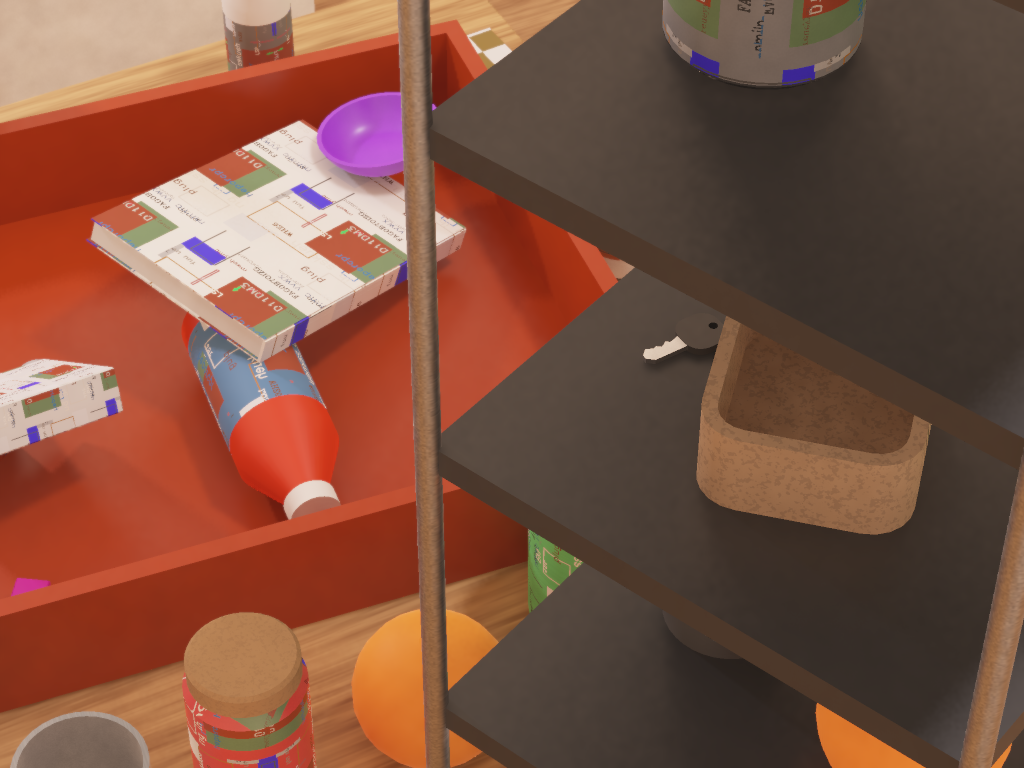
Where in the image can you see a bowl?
(365,135)

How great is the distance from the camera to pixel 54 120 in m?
1.601

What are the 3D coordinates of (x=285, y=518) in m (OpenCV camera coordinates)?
(-0.130, 0.077, 1.456)

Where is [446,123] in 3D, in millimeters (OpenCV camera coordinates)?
(-23, -93, 907)

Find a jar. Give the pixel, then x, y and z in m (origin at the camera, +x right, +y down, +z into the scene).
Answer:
[248,695], at (-0.123, 0.145, 1.181)

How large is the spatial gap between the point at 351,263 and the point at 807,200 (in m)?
0.683

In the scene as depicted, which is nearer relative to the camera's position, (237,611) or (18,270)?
(237,611)

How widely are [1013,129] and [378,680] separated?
0.521 m

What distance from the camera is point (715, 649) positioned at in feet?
3.781

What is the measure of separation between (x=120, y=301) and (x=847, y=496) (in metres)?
0.722

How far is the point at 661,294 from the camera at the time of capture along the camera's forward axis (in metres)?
1.087

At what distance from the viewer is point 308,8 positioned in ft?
7.279

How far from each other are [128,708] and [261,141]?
1.346 feet

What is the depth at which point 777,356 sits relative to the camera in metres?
1.056

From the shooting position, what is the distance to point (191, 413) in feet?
4.975

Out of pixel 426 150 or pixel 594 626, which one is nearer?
pixel 426 150

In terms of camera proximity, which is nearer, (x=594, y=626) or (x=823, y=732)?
(x=823, y=732)

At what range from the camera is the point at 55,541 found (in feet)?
4.734

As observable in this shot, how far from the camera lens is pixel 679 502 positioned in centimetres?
100.1
